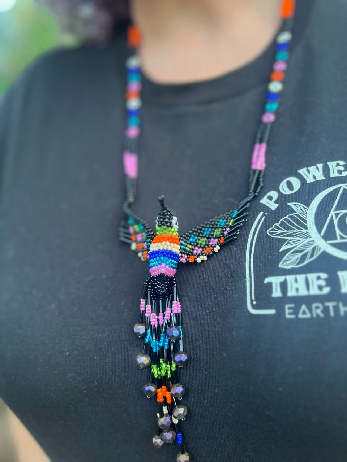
Query: Point [212, 25] and the beaded hummingbird wing located at [211, 235]: which is further from the camera? Reply in plain English.
Result: Point [212, 25] is further.
Query: Checking: how far is point [91, 357] from my camera right now, in cm? No need to be exact. Reply in plain English.
Result: 30 centimeters, roughly.
Query: is point [100, 350] closer than 72 centimeters to the camera
Result: Yes.
Query: 65 centimeters: is point [115, 328] farther than that from the camera?
Result: No.
